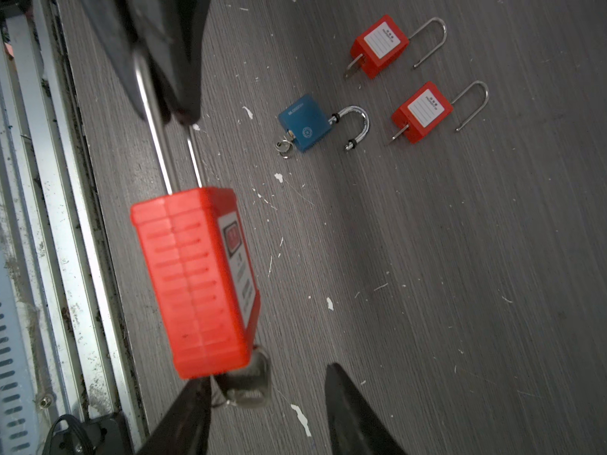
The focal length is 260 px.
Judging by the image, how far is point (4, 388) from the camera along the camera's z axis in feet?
0.70

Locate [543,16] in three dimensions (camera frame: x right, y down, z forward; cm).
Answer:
(27.4, -22.8, 33.9)

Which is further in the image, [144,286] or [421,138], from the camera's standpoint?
[421,138]

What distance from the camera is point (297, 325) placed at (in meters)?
0.27

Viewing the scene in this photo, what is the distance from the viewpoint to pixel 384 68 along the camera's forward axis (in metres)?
0.30

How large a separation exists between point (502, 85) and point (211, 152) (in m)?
0.34

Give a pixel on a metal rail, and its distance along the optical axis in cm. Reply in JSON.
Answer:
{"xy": [53, 197], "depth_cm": 23.7}

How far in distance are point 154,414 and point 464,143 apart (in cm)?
42.7

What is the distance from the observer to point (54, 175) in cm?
23.9

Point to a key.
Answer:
[246,384]

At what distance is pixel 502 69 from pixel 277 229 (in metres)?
0.31

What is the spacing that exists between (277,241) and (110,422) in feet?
0.76

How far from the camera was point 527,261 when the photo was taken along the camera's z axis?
312 mm

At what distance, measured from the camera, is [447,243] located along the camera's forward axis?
0.30m

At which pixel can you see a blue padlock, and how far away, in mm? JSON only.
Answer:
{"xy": [305, 122], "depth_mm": 269}

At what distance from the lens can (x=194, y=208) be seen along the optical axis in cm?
5.9

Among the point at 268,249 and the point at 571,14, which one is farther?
the point at 571,14

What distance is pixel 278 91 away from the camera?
0.929 ft

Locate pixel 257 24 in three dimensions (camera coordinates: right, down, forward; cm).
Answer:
(-5.4, -21.4, 28.5)
